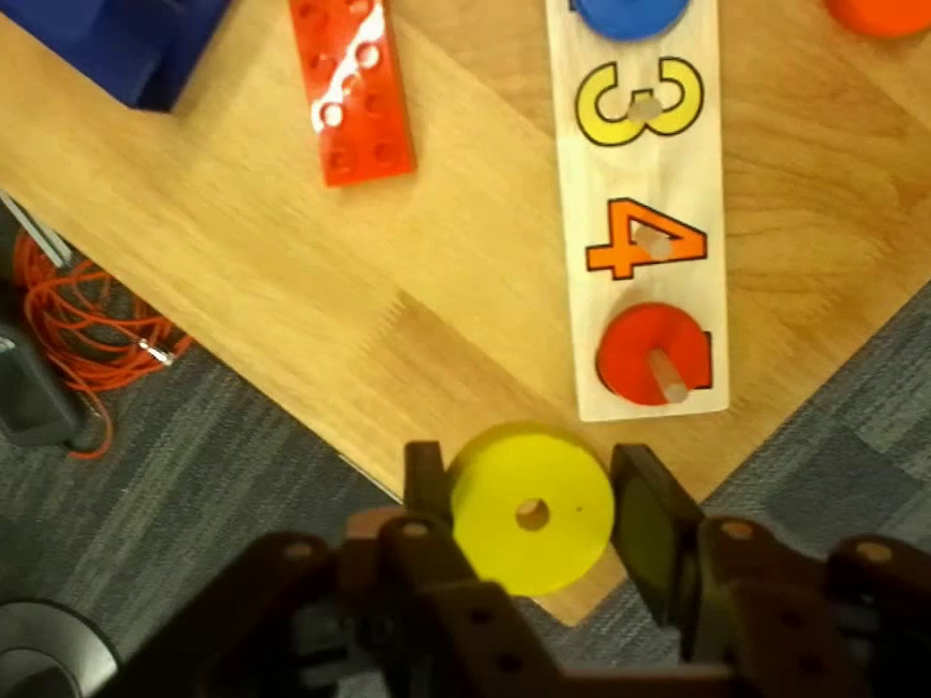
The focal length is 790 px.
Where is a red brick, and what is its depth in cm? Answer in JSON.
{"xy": [354, 97], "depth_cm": 26.8}
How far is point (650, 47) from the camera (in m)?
0.264
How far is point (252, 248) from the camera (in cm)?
31.0
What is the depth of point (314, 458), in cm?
129.1
